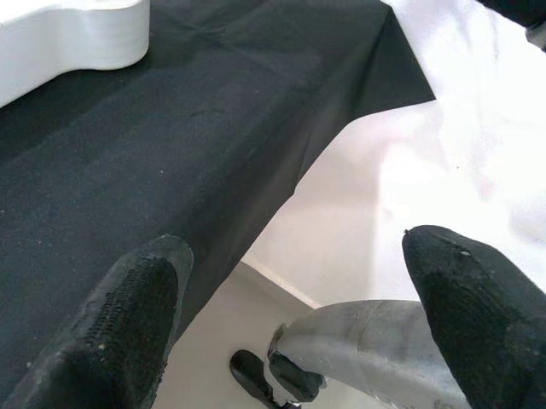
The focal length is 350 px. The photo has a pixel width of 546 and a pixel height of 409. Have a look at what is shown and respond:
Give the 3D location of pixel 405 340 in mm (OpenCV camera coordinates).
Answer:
(122, 129, 326)

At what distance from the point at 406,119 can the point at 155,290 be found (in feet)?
1.44

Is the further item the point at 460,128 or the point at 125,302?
the point at 460,128

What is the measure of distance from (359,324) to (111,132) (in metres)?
0.33

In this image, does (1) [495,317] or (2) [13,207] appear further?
(2) [13,207]

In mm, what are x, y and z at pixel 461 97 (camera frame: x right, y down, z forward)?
(214, -123, 398)

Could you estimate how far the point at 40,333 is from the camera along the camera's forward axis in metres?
0.13

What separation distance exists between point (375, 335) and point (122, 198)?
300mm

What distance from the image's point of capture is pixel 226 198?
20.2 centimetres

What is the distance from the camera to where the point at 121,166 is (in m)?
0.18

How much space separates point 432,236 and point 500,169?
410 mm

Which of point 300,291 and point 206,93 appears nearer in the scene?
point 206,93

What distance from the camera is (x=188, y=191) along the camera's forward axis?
18.6 cm

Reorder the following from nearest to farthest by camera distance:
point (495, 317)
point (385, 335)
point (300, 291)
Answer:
point (495, 317) < point (385, 335) < point (300, 291)

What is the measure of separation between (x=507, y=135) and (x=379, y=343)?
10.94 inches

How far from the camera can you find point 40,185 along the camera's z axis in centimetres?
16.8

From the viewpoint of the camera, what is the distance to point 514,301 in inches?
2.50

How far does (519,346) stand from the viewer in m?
0.06

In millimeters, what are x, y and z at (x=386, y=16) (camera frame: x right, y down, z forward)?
(111, -190, 348)

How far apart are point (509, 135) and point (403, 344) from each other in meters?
0.27

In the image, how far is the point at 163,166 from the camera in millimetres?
190

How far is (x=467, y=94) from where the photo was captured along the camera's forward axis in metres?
0.39

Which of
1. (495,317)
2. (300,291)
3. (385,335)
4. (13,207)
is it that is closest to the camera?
(495,317)
